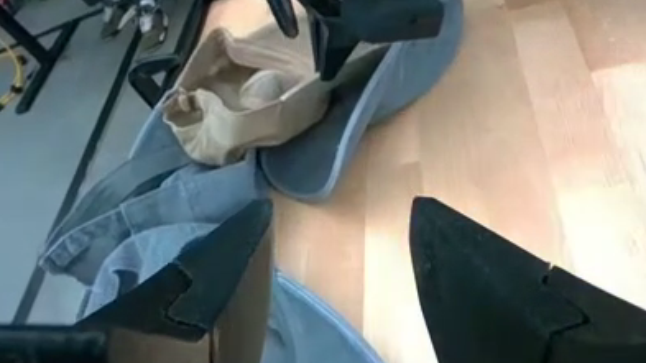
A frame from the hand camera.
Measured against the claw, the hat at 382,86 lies right.
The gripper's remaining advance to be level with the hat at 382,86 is 32.9 cm.
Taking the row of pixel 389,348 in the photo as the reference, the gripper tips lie above it.
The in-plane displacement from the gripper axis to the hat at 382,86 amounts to 6.4 cm to the right and 5.8 cm down.
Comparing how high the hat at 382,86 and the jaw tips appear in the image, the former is higher.
